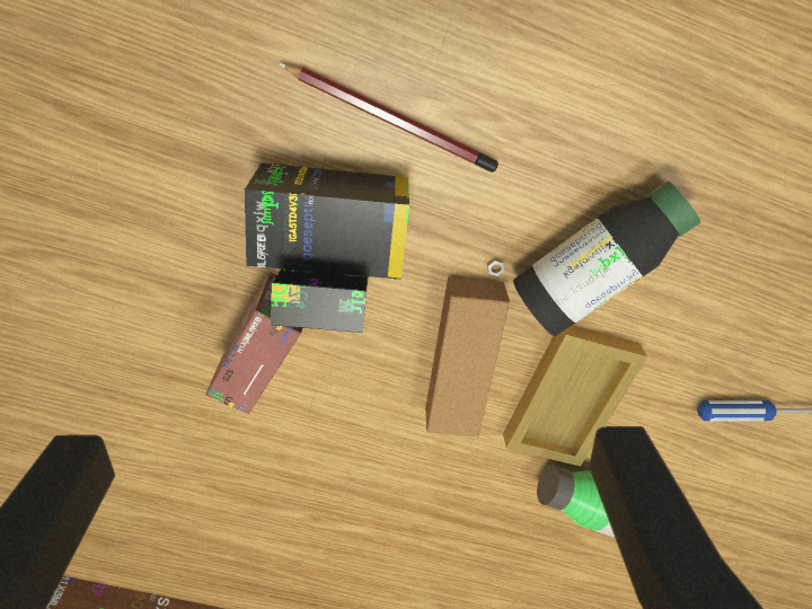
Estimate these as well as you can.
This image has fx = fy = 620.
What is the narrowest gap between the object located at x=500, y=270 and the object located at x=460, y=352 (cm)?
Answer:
0.6cm
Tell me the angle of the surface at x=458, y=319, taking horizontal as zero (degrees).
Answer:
0°
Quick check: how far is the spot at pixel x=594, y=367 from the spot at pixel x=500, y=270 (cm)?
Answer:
10.1cm
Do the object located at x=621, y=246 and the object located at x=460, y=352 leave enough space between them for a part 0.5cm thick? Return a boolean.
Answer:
true
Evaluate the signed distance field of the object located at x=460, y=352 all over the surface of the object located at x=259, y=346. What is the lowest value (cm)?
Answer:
8.6cm
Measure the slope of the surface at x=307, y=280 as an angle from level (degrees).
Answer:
79°
